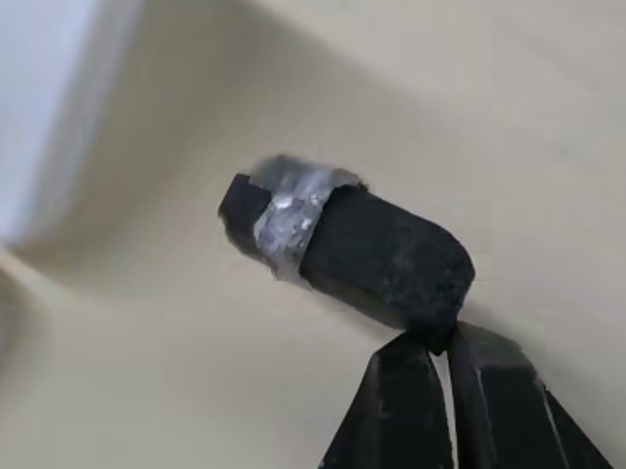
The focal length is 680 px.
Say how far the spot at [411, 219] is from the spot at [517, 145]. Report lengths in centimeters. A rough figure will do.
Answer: about 6 cm
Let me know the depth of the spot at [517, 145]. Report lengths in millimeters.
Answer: about 147 mm
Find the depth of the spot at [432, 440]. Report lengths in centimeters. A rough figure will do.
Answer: about 7 cm
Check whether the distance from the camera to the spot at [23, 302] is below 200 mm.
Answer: yes
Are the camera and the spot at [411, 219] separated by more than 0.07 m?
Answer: yes
